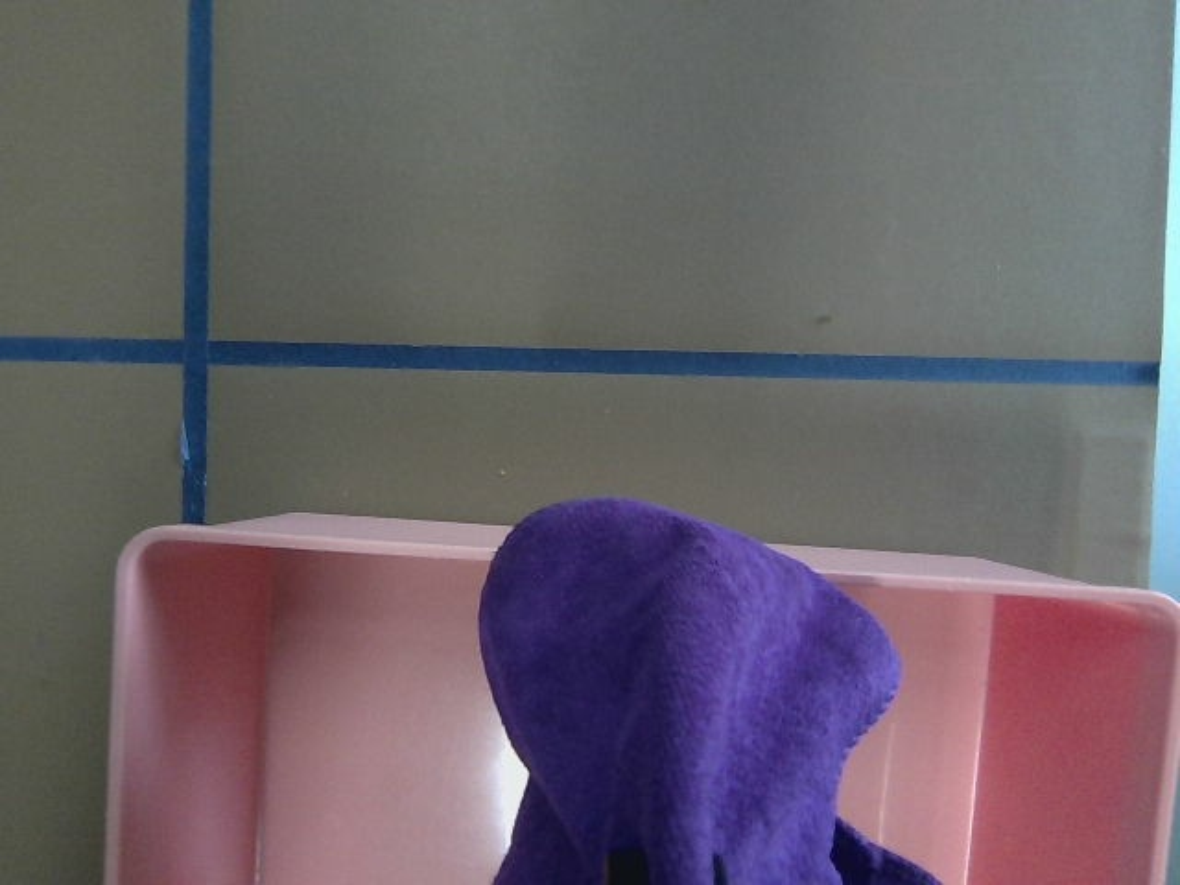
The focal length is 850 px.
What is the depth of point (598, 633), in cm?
19.1
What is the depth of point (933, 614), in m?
0.357
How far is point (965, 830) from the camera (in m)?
0.360
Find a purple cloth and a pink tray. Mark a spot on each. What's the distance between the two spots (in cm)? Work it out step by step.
Purple cloth: at (686, 681), depth ≈ 16.6 cm
Pink tray: at (308, 738), depth ≈ 35.4 cm
Difference across the image ≈ 15.6 cm
Depth difference = 35.4 - 16.6 = 18.8 cm
Distance = sqrt(difference across the image^2 + depth difference^2) = sqrt(15.6^2 + 18.8^2) = 24.4 cm
